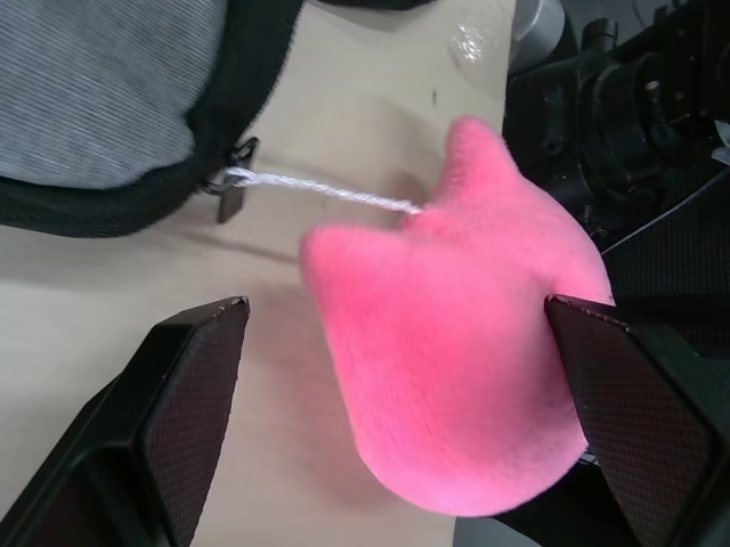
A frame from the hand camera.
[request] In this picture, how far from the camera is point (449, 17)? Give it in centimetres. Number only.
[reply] 18.5
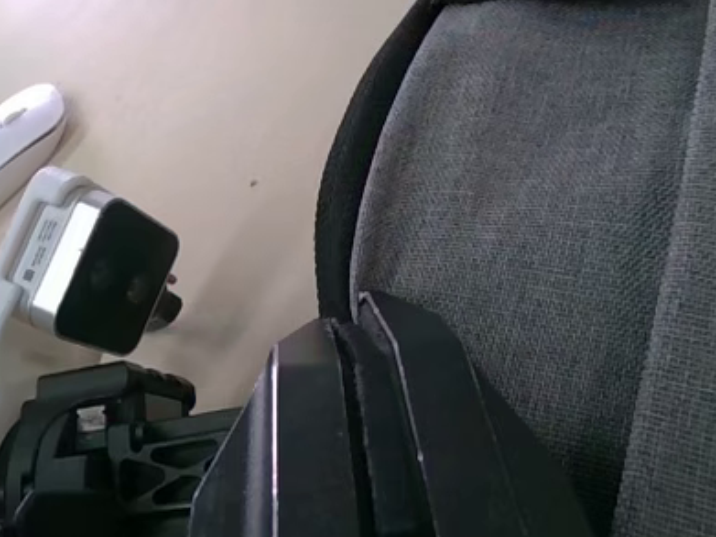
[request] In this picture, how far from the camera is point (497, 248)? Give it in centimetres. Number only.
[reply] 10.8
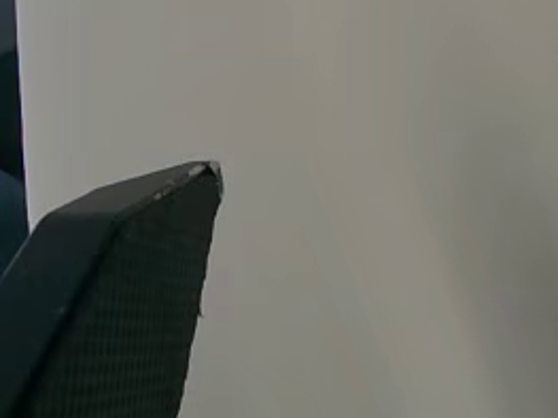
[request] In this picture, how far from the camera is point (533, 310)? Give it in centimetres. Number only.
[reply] 16.8
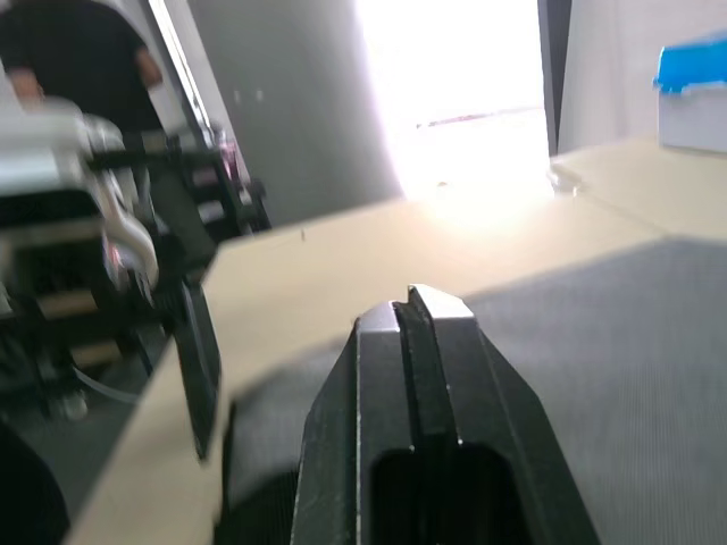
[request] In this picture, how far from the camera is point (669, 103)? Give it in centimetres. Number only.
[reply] 52.1
